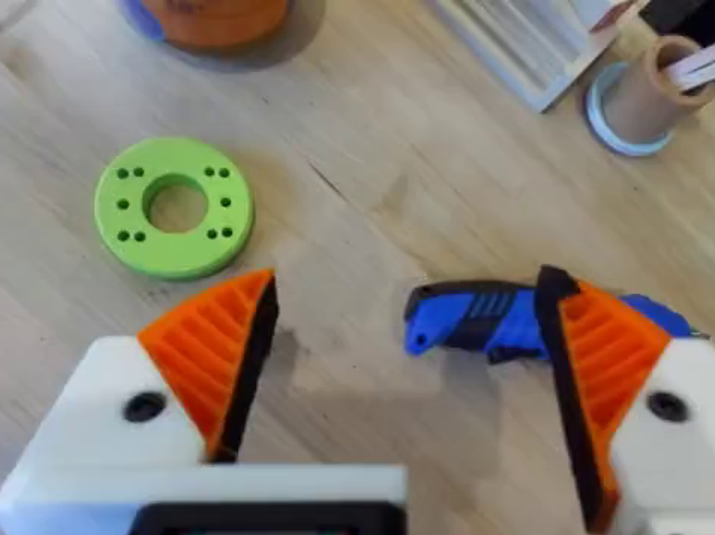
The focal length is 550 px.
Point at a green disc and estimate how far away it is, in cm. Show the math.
Position in the image: (167, 162)
Endpoints: (95, 208), (252, 208)
Span in the image = 252 - 95 = 157 px
True span ≈ 8.8 cm
Distance from the camera = focal length × true span / span in the image = 550 × 8.8 / 157 = 30.8 cm
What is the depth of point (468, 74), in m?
0.42
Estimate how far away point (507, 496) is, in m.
0.36
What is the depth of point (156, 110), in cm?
35.6
